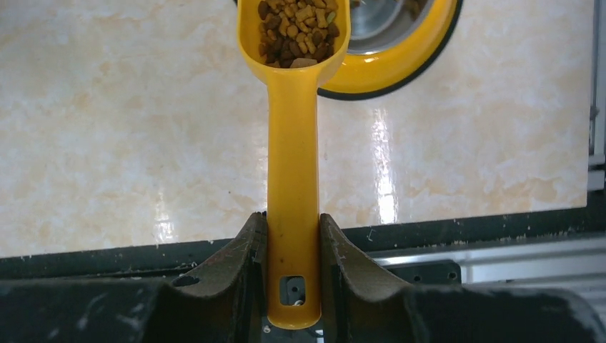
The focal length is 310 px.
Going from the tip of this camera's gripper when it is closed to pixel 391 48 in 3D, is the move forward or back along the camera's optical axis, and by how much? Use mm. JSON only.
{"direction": "forward", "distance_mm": 132}

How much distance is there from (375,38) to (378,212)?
0.185 m

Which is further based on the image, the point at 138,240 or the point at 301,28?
the point at 138,240

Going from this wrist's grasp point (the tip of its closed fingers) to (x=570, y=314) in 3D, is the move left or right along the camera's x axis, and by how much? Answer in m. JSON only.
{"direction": "right", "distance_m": 0.031}

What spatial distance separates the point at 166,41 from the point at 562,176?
459 mm

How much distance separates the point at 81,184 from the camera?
36.4 cm

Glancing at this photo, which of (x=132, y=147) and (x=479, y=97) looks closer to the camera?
(x=479, y=97)

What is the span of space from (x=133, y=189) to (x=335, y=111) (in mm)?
251

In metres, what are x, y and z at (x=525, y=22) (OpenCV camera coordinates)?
(0.229, -0.156, 0.314)

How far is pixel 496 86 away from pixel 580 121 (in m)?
0.099

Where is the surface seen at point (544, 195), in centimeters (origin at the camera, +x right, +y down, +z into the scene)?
(27.0, 2.4, 34.1)

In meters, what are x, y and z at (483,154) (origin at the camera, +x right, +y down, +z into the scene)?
(0.198, -0.021, 0.337)

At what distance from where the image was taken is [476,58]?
32.2cm

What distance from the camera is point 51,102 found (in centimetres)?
34.9

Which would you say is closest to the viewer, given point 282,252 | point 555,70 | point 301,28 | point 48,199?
point 282,252

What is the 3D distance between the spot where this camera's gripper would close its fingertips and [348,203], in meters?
0.211

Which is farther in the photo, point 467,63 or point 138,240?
point 138,240

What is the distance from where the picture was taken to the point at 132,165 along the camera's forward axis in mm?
357

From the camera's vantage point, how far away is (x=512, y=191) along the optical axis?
0.342m

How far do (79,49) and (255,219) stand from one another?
34.7 cm

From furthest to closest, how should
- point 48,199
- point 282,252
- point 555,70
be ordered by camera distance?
point 48,199
point 555,70
point 282,252

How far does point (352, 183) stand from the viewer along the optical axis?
349 millimetres

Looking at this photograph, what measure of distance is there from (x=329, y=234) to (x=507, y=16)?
0.340 m

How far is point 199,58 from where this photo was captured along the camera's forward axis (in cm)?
33.4

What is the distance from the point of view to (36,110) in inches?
13.83

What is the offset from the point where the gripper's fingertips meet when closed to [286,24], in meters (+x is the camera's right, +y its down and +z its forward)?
(-0.005, -0.099, 0.013)

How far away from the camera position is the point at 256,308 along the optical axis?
0.087 m
